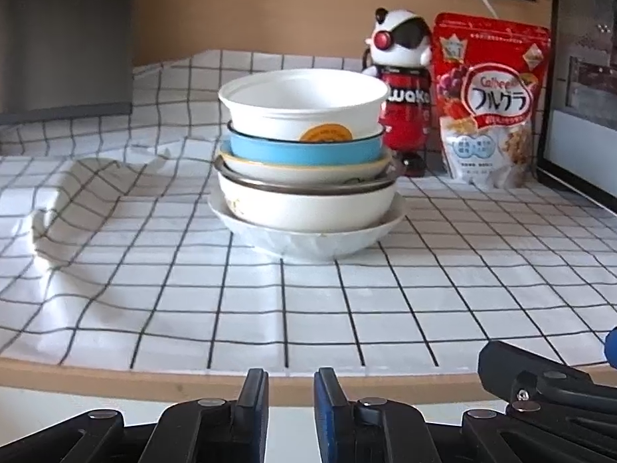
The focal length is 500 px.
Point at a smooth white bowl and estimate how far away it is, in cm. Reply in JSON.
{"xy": [258, 113], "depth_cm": 38.2}
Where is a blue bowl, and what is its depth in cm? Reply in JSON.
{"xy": [254, 149], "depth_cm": 40.2}
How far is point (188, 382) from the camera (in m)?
0.293
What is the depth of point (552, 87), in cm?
69.0
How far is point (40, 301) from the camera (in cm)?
36.6
